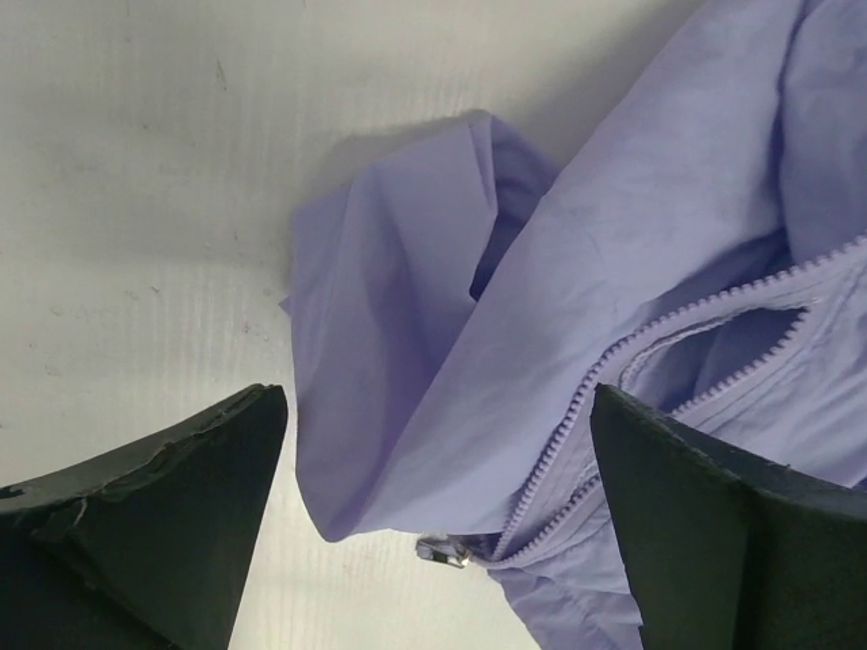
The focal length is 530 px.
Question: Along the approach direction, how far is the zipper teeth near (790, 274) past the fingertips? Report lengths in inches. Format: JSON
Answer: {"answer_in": 1.6}

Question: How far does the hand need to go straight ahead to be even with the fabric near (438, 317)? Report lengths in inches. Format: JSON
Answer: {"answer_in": 1.2}

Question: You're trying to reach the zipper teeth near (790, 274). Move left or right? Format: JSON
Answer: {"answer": "right"}

